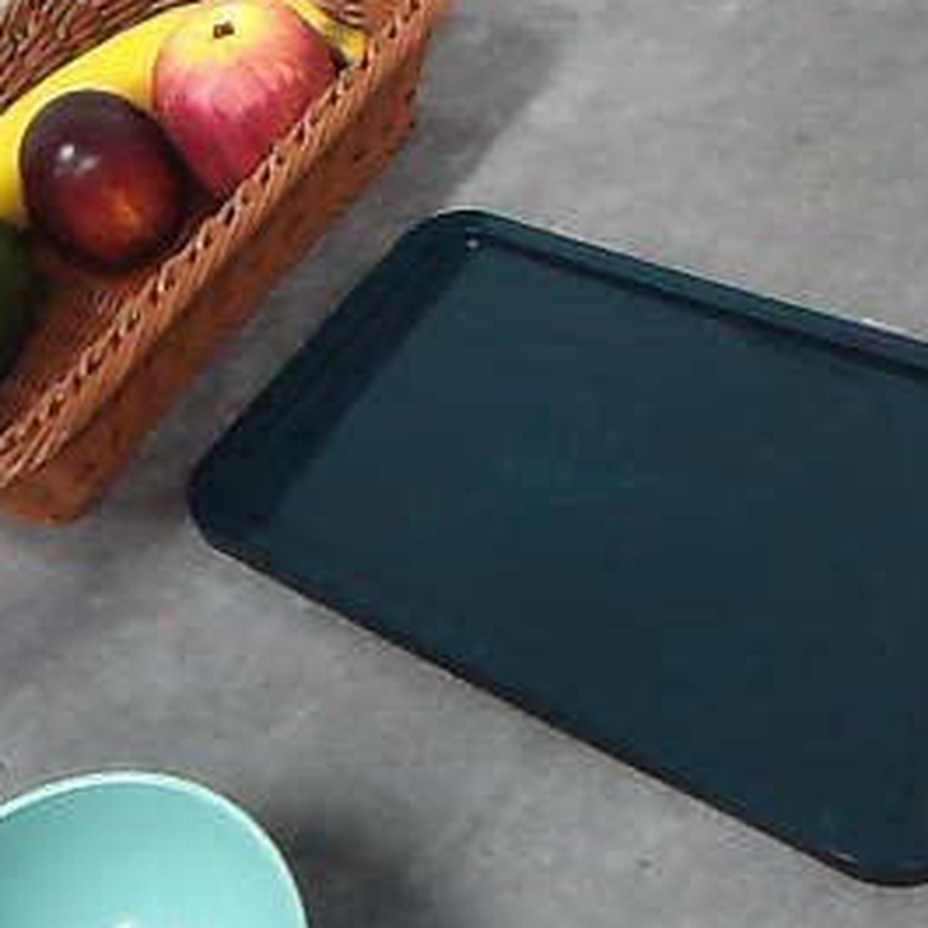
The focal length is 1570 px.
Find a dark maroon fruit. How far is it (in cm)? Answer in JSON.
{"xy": [103, 176], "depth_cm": 56.5}
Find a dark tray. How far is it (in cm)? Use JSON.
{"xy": [695, 527], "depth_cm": 46.1}
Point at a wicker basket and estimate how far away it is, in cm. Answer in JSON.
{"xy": [257, 281], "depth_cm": 57.0}
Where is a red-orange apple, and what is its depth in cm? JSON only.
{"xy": [243, 89], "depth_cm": 56.5}
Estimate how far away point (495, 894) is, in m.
0.41
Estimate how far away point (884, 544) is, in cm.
44.0
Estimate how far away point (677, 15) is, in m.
0.63
